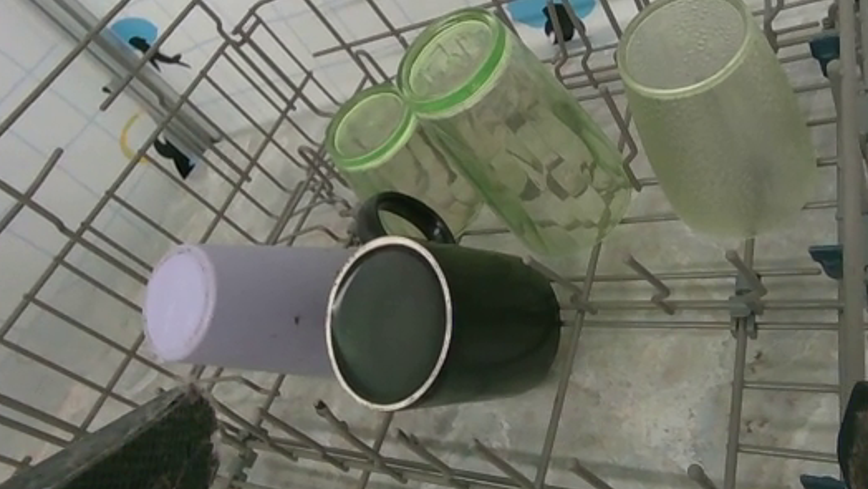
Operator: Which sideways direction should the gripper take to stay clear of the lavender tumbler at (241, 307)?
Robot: right
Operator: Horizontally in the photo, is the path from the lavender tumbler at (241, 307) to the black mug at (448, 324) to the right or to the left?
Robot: right
